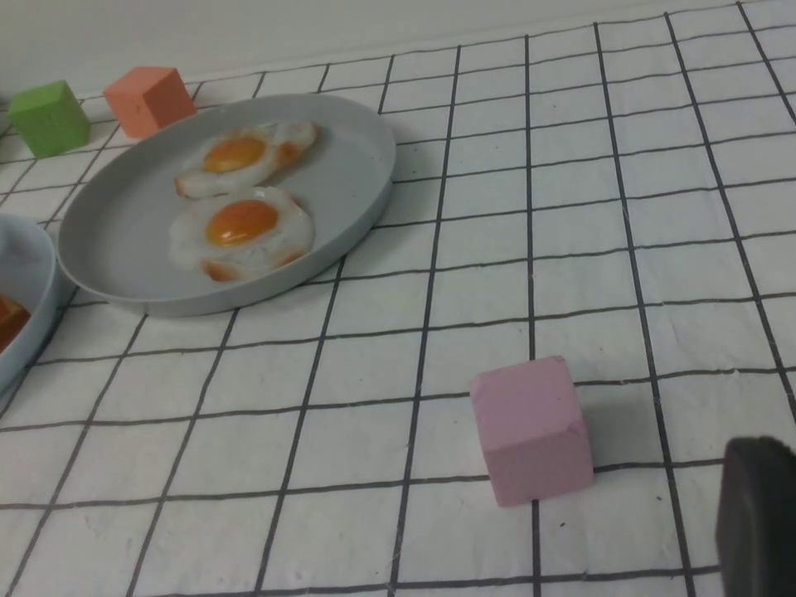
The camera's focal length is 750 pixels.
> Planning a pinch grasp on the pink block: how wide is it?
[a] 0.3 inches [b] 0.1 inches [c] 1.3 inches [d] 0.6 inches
c
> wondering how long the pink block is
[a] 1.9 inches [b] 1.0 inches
a
